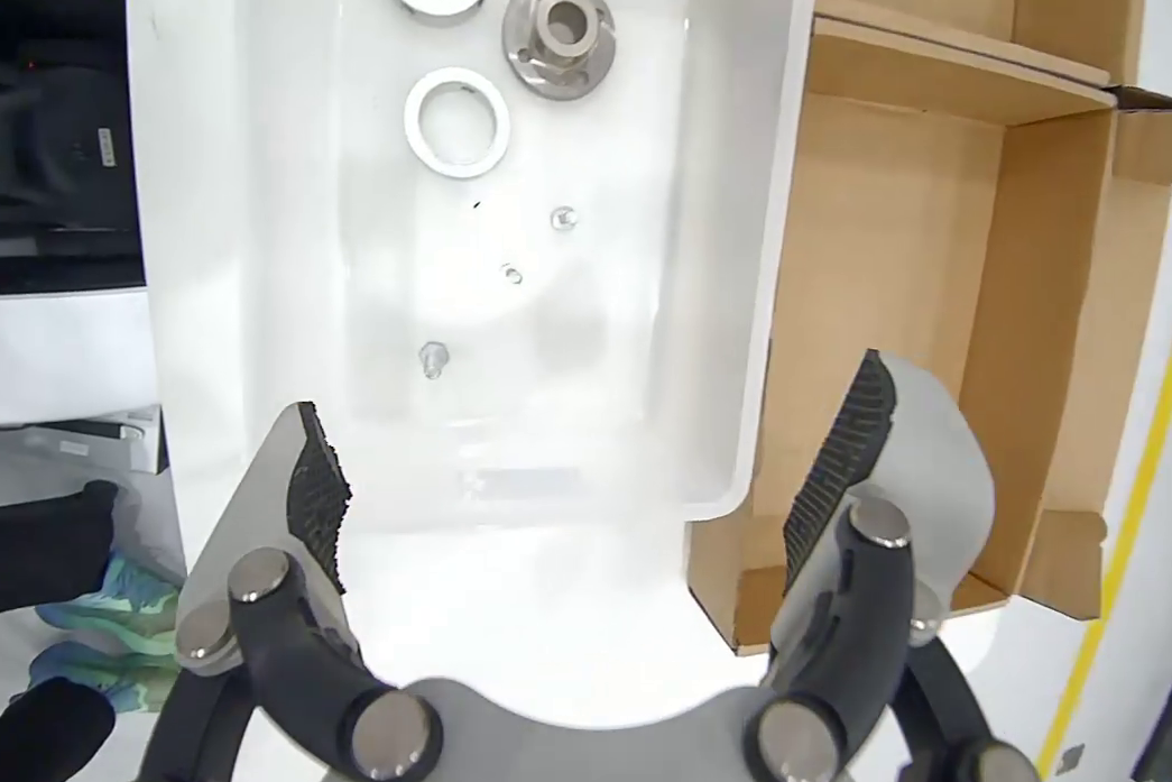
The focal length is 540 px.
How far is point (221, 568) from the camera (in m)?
0.08
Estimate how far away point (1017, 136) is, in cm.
33.3
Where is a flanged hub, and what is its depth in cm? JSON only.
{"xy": [560, 38], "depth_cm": 24.9}
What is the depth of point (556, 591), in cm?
34.0
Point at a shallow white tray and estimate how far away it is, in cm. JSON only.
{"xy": [725, 137], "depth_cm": 26.4}
